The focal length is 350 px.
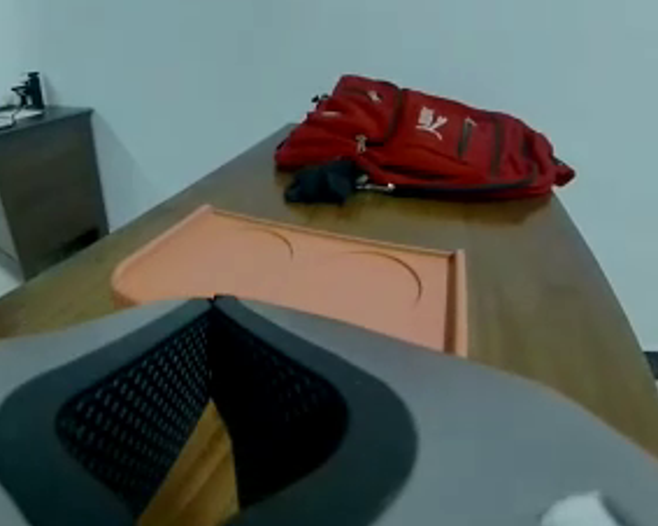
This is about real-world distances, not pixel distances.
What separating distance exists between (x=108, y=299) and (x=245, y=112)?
808 mm

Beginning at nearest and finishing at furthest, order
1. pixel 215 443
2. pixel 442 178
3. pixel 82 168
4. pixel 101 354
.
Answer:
pixel 101 354
pixel 215 443
pixel 442 178
pixel 82 168

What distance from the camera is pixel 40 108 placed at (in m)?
1.115

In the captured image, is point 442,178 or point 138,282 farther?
point 442,178

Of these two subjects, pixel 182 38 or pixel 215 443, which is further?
pixel 182 38

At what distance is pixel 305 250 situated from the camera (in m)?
0.307

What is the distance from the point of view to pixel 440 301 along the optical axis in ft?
0.849

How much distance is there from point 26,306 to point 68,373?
0.330m

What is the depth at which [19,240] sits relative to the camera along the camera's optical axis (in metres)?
1.044

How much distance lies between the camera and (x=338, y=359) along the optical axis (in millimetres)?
89

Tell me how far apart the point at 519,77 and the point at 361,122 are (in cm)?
45.3

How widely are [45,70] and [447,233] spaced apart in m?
1.722

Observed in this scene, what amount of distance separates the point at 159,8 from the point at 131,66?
0.256 meters

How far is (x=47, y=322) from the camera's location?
276 mm

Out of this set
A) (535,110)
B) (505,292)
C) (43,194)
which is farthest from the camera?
(43,194)

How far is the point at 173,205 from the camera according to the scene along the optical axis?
19.72 inches

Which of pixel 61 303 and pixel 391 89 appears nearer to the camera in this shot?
pixel 61 303

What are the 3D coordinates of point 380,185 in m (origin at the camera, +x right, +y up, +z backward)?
(0.082, 0.116, -0.555)

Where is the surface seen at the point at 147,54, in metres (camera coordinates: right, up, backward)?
(-0.594, 0.683, -0.926)

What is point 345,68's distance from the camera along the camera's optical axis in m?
0.825

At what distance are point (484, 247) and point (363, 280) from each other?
0.240 meters

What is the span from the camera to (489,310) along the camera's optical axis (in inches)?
14.06

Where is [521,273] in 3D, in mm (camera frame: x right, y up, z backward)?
(214, -21, -406)
